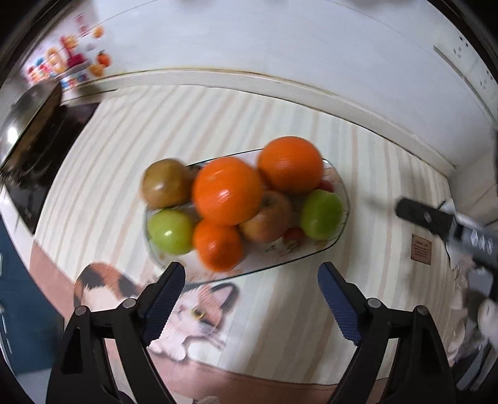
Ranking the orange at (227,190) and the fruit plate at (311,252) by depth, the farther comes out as the fruit plate.
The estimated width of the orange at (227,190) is 6.3 cm.
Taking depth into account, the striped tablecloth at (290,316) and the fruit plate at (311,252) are 9.0 cm apart.
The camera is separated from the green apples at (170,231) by 19.5 cm.
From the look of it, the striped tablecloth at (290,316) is 21.7 cm from the camera.
